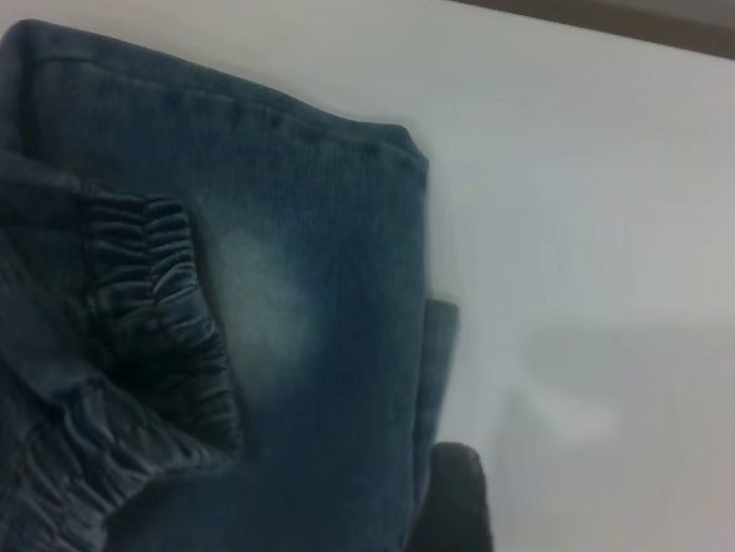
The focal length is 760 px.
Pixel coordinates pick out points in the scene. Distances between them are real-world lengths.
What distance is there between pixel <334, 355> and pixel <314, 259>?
That's roughly 2in.
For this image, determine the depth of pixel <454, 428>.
Estimated at 15in.
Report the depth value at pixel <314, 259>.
Close to 14in.
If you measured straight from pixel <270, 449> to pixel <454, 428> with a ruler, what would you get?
It's about 4in.
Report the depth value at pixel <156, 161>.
Looks like 15in.
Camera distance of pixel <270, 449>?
Around 14in.
